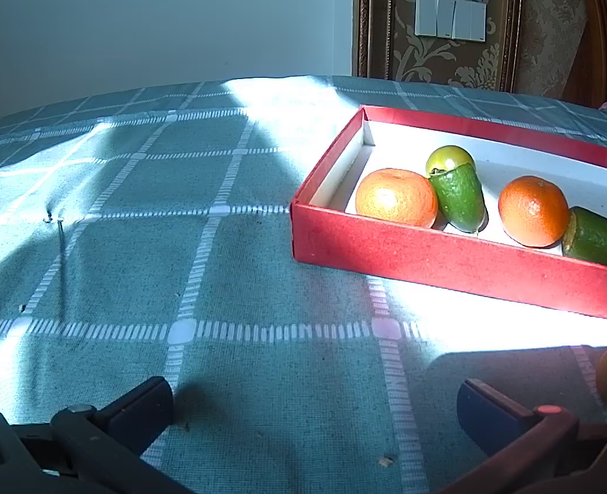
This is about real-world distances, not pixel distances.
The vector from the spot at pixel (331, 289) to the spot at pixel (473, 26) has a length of 32.9 inches.
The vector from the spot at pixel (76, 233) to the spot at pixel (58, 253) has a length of 0.9 inches.
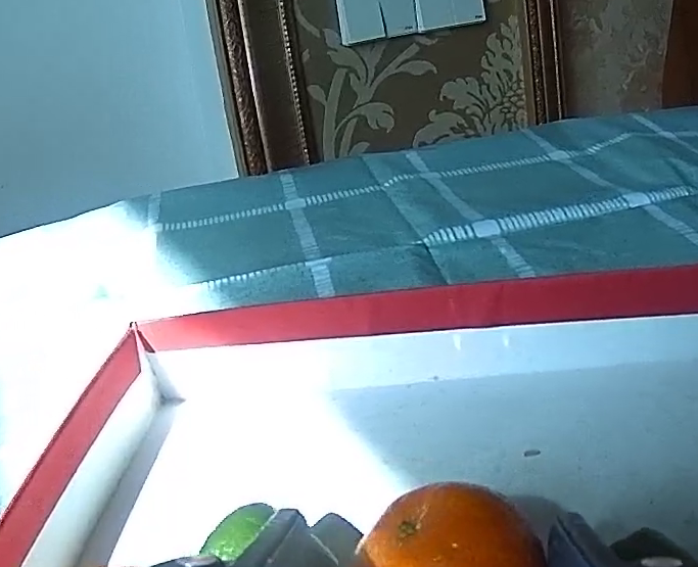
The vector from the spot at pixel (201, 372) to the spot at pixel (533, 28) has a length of 28.3 inches.
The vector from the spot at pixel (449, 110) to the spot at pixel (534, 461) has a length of 26.3 inches.
